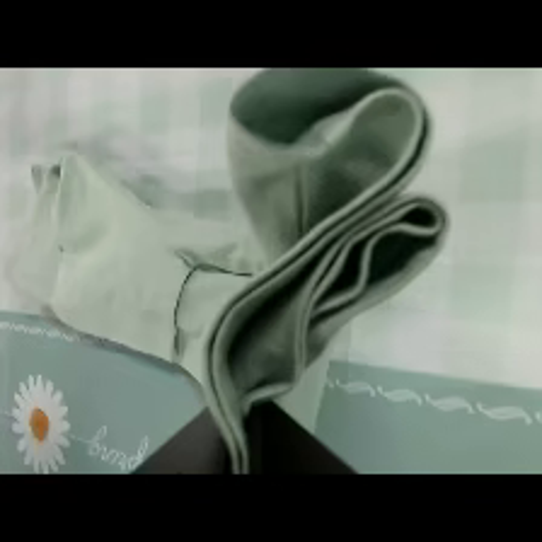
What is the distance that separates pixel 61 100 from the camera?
611 millimetres

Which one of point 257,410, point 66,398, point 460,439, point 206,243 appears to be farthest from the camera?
point 66,398

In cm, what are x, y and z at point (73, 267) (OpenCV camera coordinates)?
(-16.6, -3.6, 57.3)

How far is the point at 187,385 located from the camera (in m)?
0.510

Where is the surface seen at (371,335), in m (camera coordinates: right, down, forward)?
(0.099, 0.024, 0.401)

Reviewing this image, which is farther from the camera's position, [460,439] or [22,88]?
[22,88]

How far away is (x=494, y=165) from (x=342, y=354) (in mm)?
164

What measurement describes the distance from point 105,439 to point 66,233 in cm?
21.8

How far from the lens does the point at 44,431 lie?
2.123 ft

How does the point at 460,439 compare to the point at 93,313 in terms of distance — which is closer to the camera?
the point at 460,439

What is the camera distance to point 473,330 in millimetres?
359

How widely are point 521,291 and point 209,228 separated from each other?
25.0 centimetres

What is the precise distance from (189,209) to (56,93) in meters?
0.243

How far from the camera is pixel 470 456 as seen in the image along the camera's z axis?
0.362 metres

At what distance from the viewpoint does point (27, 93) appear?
650 millimetres

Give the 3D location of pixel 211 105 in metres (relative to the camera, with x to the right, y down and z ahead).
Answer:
(-0.020, -0.172, 0.484)

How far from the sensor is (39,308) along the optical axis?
64.4 cm

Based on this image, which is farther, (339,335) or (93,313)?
(93,313)

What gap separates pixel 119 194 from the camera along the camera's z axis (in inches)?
20.85

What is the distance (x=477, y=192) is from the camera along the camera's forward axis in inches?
13.97

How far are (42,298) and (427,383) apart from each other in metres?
0.431

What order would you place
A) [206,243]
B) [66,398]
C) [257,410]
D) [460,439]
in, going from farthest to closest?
[66,398], [206,243], [460,439], [257,410]

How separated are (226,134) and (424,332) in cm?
23.4
